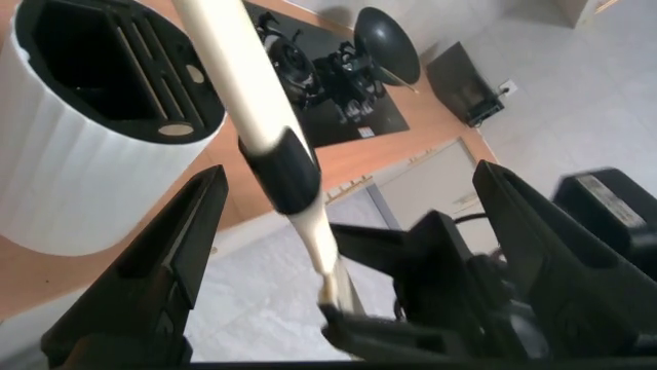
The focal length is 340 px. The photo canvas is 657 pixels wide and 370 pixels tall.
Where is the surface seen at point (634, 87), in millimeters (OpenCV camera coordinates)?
(1504, -496, 1606)

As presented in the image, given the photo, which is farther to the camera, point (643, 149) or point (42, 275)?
point (643, 149)

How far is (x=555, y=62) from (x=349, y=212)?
54.03 inches

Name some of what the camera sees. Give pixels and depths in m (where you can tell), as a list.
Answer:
- handle (269, 134): 0.097 m
- white cylindrical holder (86, 171)

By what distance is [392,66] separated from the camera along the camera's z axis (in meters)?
1.03

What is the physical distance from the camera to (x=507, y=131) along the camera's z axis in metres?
1.91

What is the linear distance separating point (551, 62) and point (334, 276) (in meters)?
2.14

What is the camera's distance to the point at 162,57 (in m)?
0.26

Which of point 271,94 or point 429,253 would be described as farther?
point 429,253

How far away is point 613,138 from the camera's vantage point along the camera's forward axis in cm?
168.0

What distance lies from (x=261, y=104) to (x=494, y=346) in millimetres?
149

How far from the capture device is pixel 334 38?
997mm

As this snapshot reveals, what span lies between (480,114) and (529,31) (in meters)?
0.53

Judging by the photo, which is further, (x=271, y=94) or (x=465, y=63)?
(x=465, y=63)

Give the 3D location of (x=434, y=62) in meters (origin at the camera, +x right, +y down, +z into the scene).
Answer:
(0.557, -0.663, 1.730)

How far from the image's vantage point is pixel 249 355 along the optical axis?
4.250ft

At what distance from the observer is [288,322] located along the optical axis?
1.50 metres

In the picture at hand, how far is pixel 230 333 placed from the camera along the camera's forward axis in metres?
1.27
